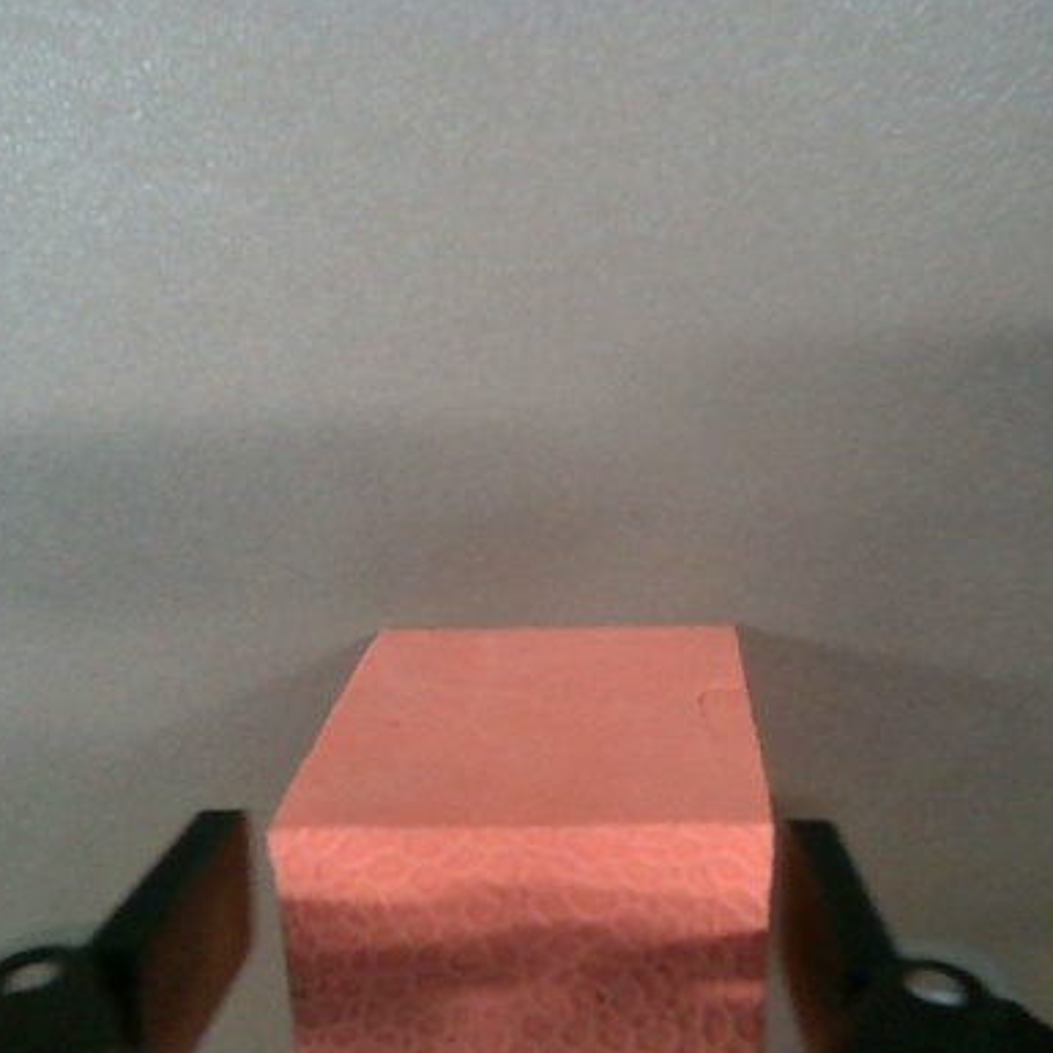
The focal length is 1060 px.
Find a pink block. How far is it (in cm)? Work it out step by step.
Position in the image: (523, 835)
Edges: (277, 879), (767, 879)
Apparent size = 767 − 277 = 490 px
Actual size ≈ 5.6 cm
Depth = focal length × actual size ÷ apparent size = 1060 × 5.6 ÷ 490 = 12.1 cm
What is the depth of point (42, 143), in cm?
16.5
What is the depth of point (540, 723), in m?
0.143
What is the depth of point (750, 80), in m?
0.157
